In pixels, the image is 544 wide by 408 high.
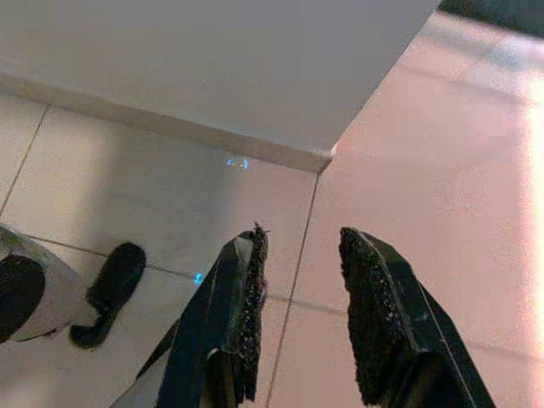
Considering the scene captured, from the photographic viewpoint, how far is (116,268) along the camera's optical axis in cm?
63.9

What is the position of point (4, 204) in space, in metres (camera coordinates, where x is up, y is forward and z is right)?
(-0.009, 0.674, -0.526)

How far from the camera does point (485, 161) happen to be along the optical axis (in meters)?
0.870

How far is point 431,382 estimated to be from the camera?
0.067m

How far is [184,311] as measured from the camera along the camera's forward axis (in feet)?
0.243

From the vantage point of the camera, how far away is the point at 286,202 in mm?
763

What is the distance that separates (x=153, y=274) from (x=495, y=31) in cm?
110.0

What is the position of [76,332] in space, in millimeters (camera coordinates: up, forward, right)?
(-234, 604, -346)

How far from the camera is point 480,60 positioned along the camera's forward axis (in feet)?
3.042

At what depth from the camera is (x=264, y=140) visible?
65.1 centimetres

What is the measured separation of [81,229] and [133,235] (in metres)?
0.102

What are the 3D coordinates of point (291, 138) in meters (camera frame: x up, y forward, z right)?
(0.111, 0.628, 0.036)

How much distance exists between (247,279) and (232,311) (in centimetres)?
1.2

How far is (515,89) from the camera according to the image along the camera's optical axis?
0.910 m

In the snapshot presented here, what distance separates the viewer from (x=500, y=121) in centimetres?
89.9

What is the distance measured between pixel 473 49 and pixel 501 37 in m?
0.105

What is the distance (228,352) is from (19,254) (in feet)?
1.085

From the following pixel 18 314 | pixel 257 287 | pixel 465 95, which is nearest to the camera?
pixel 257 287

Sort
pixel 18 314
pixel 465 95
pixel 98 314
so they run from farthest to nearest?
pixel 465 95 > pixel 98 314 > pixel 18 314

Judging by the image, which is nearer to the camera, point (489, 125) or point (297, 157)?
point (297, 157)

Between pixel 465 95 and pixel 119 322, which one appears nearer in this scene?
pixel 119 322

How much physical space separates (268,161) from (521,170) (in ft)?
2.202

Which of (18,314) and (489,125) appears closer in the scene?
(18,314)
